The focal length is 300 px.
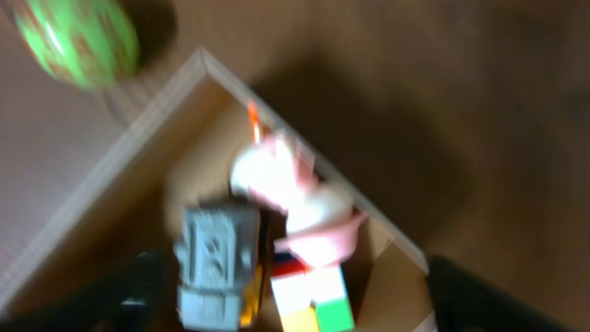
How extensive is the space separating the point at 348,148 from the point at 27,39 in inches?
9.08

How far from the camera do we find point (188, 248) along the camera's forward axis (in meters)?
0.188

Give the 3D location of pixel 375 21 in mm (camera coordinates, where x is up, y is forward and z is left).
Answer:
(115, 240, -67)

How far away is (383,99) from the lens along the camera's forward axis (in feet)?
0.809

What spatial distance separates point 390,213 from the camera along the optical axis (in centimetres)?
25.6

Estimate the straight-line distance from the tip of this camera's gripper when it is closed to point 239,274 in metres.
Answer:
0.109

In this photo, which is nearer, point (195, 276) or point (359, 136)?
point (195, 276)

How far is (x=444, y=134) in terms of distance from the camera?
249 mm

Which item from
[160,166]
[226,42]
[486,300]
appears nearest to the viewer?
[486,300]

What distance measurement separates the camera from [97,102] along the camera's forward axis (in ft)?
0.814

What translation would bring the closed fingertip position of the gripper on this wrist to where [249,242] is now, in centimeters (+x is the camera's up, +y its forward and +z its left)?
(-1.6, 10.3, 2.8)

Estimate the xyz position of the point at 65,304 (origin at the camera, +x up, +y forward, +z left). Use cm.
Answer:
(-3.1, 6.5, 5.0)

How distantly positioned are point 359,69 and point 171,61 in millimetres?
155

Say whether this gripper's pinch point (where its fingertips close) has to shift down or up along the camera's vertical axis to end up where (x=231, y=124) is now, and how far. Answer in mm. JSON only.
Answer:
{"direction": "up", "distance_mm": 69}

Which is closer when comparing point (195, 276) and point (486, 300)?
point (486, 300)

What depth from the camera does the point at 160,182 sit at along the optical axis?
9.81 inches

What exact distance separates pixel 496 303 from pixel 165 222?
0.245 meters

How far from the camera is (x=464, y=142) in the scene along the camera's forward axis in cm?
25.0

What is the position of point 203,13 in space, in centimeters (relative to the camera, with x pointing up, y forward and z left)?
(12.2, 24.0, 7.2)

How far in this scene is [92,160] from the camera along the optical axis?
0.829 feet

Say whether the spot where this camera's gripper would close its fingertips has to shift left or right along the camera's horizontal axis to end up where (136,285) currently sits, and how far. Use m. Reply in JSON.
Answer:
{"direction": "left", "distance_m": 0.043}

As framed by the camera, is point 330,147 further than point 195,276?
Yes

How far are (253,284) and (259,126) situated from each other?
0.120 metres

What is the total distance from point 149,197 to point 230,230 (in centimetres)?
10.4

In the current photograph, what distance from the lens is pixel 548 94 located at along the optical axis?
9.65 inches

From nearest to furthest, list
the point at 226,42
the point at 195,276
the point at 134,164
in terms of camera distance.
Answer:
the point at 134,164, the point at 195,276, the point at 226,42

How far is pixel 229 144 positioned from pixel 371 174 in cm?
12.2
